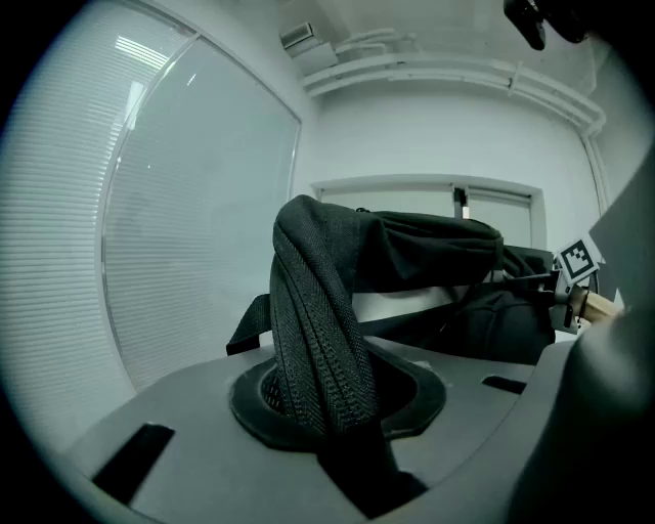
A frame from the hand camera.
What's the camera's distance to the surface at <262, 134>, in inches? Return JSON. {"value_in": 36.6}
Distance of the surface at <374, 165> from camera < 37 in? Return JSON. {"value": false}
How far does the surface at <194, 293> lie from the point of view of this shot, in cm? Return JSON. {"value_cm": 70.0}
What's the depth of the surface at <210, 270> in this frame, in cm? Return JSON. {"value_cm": 77.9}
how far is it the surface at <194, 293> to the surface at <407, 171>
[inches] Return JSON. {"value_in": 68.5}
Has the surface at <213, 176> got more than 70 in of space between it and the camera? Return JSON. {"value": false}
